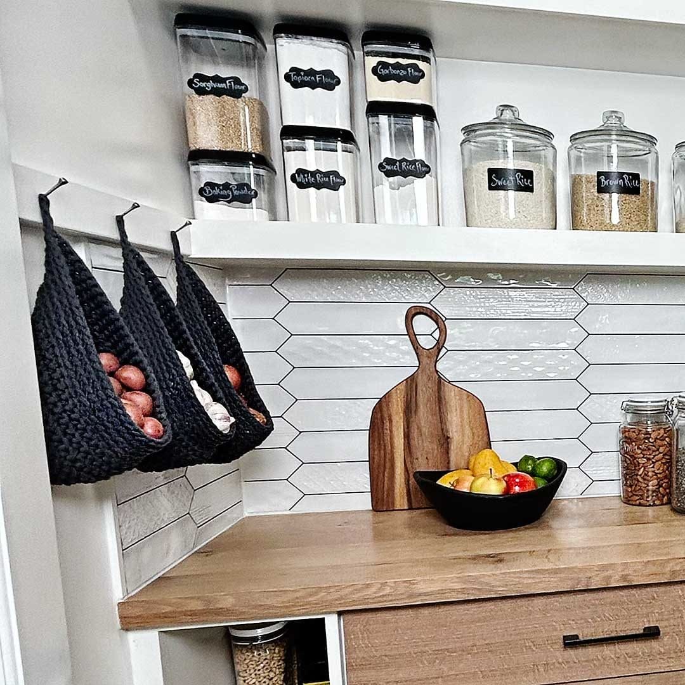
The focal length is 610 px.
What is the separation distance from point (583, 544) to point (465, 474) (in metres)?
0.28

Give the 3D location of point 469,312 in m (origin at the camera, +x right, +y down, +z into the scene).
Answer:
(0.33, -0.08, 1.57)

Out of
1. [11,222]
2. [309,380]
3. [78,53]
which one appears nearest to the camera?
[11,222]

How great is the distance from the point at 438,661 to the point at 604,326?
0.98m

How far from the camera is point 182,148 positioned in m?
1.33

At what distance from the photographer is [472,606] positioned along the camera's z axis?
3.53ft

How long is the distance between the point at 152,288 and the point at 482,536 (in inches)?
32.6

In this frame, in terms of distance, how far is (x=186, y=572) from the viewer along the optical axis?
1.15 meters

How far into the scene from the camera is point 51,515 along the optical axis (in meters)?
0.79

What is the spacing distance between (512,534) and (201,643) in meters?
0.67

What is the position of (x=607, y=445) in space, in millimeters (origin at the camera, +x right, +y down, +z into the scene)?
(710, 277, 1629)

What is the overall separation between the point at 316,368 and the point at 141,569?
632 mm

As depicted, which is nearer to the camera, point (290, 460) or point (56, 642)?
point (56, 642)

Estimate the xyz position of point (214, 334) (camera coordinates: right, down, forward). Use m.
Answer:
(-0.25, -0.02, 1.18)

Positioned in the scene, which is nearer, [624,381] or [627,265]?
[627,265]

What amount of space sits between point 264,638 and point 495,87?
4.49 feet

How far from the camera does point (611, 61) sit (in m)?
1.48

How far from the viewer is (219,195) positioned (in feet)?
4.19

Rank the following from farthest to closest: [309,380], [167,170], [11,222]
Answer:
1. [309,380]
2. [167,170]
3. [11,222]

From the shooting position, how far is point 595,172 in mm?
1393

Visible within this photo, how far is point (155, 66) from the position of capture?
123 centimetres

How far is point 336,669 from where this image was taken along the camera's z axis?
1.08 metres

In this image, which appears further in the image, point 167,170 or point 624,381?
point 624,381
